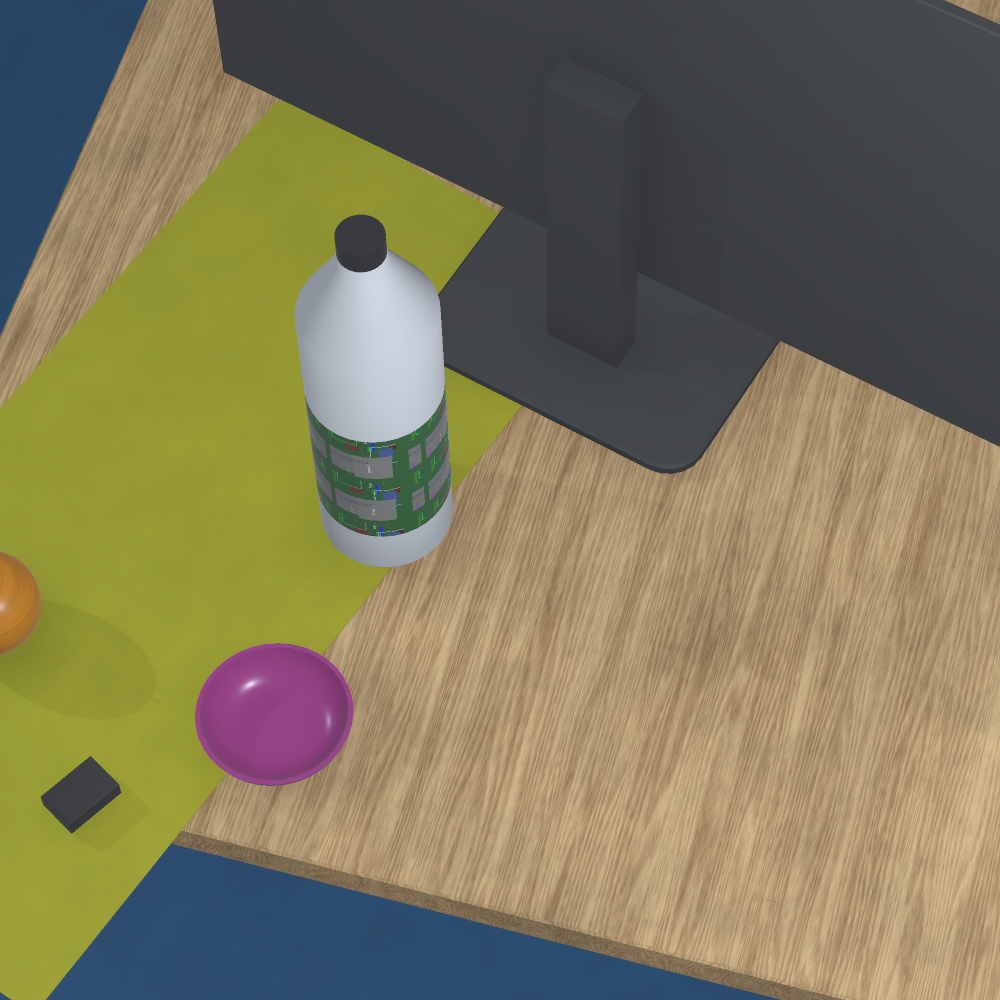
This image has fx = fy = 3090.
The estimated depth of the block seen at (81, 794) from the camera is 1.9 m.
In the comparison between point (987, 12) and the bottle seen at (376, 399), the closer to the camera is the bottle seen at (376, 399).
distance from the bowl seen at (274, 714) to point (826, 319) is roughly 0.4 m
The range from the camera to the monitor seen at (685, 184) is 1.9 m.
